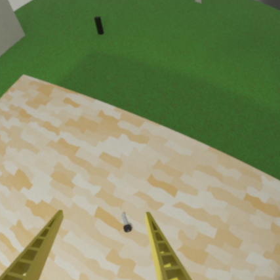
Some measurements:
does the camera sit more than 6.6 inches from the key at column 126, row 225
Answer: Yes
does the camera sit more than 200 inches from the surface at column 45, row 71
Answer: No
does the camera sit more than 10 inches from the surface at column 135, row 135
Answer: Yes
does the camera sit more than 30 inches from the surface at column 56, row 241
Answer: No
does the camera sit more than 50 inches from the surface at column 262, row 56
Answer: Yes
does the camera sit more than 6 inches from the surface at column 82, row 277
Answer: Yes
